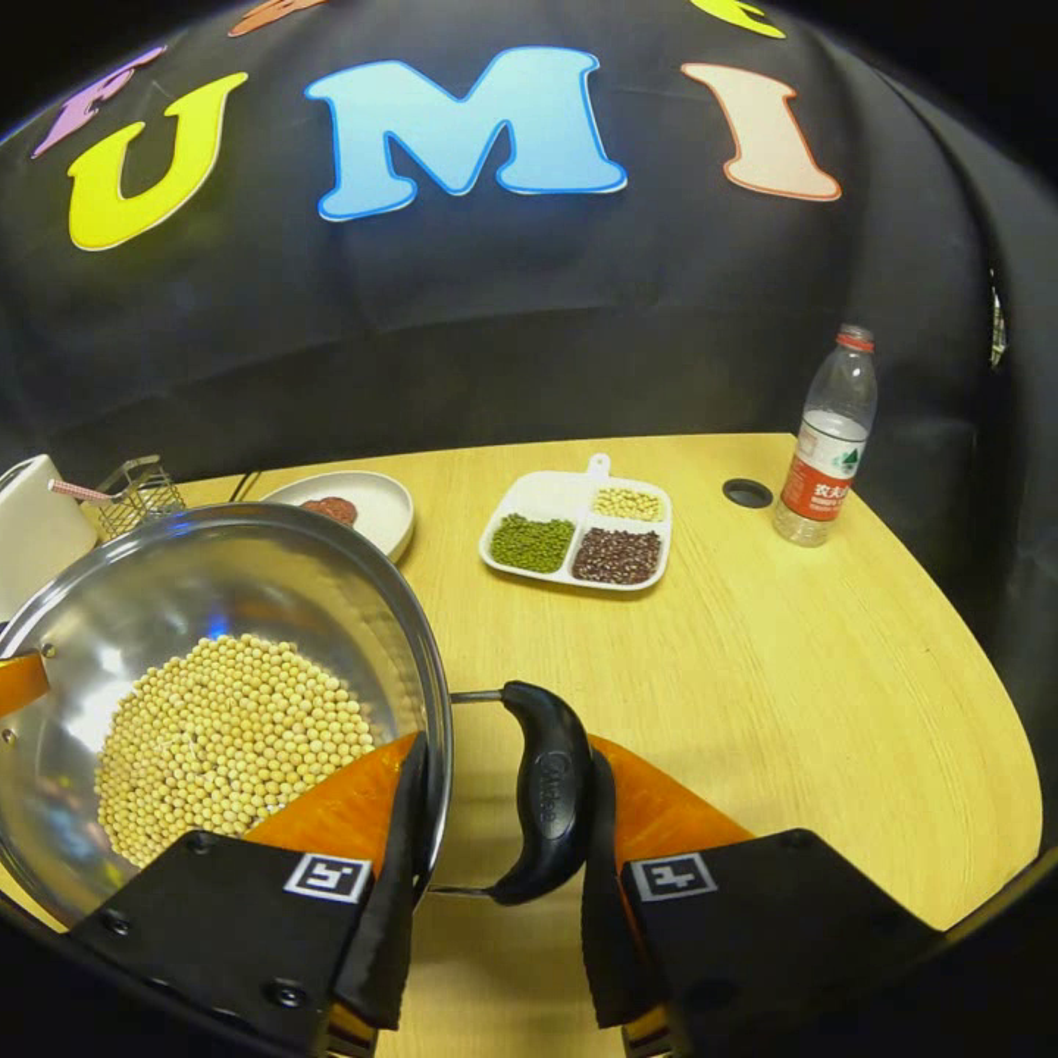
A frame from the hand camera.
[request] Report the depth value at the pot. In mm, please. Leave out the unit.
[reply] 220
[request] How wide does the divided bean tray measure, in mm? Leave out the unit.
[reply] 166
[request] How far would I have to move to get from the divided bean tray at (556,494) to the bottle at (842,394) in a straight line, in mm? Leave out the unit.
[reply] 293
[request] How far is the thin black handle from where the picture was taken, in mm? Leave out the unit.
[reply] 107
